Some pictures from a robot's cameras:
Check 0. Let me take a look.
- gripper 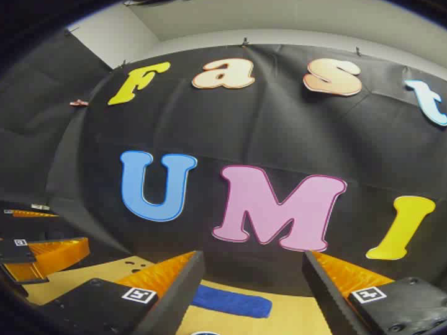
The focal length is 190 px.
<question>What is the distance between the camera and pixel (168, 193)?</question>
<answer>About 617 mm</answer>
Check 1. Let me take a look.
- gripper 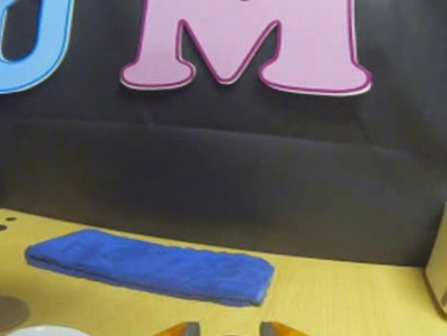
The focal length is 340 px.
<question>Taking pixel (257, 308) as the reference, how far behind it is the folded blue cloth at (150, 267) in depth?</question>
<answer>About 78 mm</answer>
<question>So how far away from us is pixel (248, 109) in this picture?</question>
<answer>About 483 mm</answer>
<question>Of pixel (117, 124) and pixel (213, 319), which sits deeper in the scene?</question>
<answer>Pixel (117, 124)</answer>
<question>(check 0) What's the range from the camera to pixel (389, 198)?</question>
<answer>About 385 mm</answer>
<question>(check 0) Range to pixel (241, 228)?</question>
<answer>About 532 mm</answer>
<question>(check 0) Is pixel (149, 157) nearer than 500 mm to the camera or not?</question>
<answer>No</answer>
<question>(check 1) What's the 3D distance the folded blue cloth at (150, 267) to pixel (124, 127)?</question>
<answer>About 261 mm</answer>
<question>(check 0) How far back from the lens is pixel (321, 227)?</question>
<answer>About 454 mm</answer>
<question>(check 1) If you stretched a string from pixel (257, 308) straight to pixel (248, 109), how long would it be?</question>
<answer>About 305 mm</answer>
